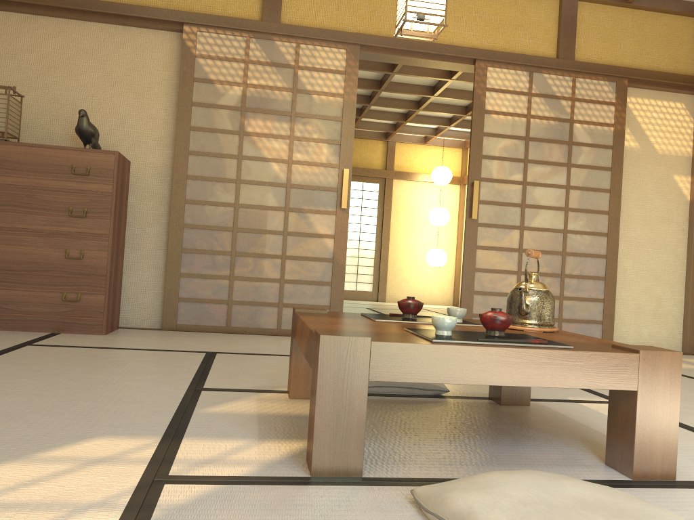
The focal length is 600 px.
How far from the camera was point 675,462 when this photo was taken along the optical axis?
5.37 ft

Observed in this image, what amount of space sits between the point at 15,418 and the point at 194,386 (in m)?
0.74

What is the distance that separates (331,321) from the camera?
2026mm

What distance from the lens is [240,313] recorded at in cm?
447

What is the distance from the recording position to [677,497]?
4.92 ft

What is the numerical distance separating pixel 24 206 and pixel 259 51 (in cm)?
198

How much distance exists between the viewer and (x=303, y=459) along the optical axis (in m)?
1.61

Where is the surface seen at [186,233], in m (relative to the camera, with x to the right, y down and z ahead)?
(-1.18, -0.19, 4.41)

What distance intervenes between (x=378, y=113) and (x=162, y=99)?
528 centimetres

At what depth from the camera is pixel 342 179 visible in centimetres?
459

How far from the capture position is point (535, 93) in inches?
191

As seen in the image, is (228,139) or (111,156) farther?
(228,139)

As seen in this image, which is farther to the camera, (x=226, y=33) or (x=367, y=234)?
(x=367, y=234)

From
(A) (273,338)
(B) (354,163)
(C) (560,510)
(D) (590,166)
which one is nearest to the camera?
(C) (560,510)

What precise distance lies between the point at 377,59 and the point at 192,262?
7.12 ft

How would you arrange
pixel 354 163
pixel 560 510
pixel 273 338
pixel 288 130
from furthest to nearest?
pixel 354 163 > pixel 288 130 > pixel 273 338 > pixel 560 510

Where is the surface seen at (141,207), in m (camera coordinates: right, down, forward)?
(-1.52, -0.39, 4.46)

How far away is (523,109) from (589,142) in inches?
24.8

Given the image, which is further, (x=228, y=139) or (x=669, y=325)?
(x=669, y=325)

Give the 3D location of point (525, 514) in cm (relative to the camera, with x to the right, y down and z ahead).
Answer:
(33, 48, 112)

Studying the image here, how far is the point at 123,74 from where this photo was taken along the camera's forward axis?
445 cm

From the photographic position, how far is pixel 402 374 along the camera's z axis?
4.99ft

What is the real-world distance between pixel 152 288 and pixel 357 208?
6578 mm
